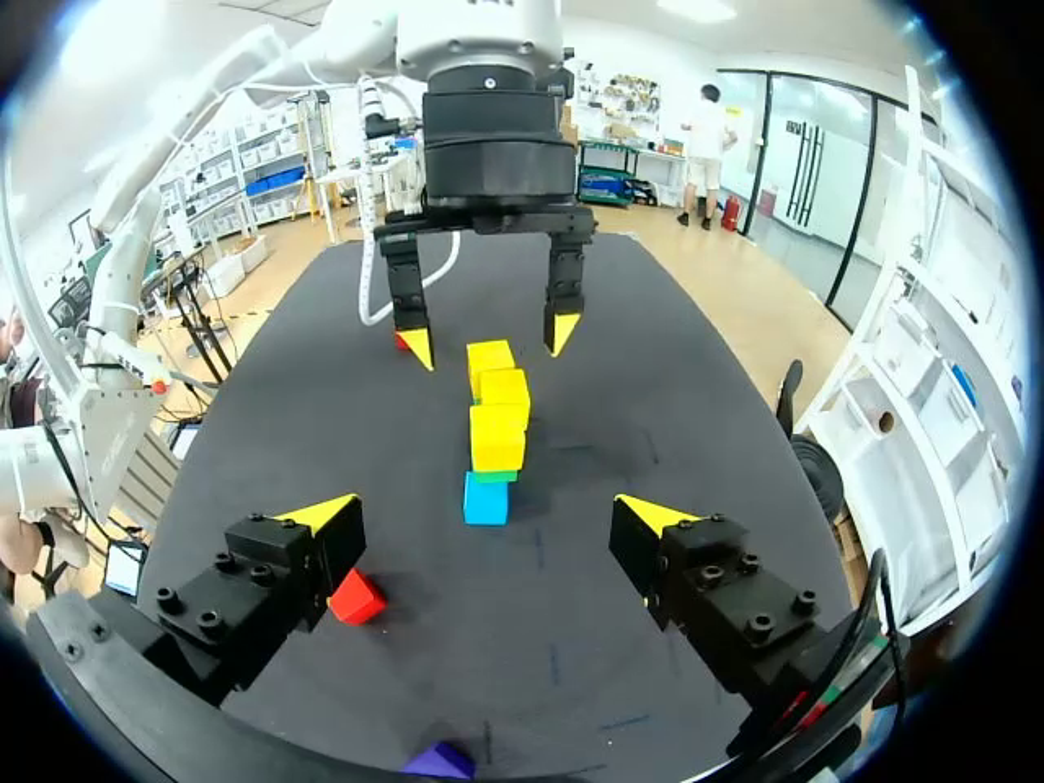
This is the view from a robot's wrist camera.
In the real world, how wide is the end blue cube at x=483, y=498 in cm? About 3.0 cm.
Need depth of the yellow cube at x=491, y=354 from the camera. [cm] About 24.5 cm.
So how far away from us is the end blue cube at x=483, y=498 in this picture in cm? About 22.9 cm.
